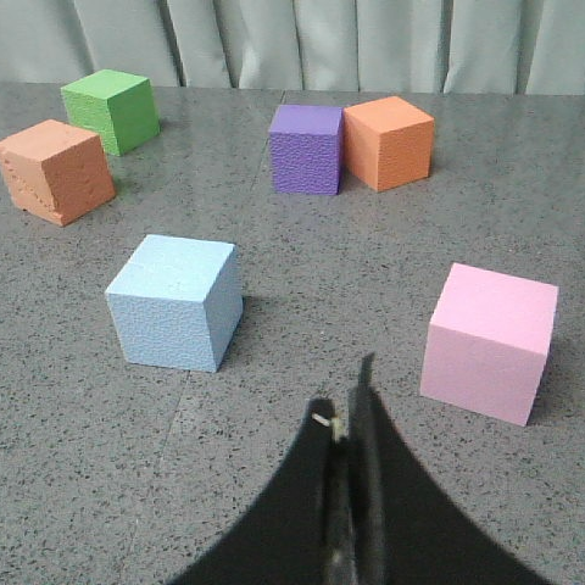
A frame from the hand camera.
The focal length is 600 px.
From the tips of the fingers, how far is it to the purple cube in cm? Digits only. 42.7
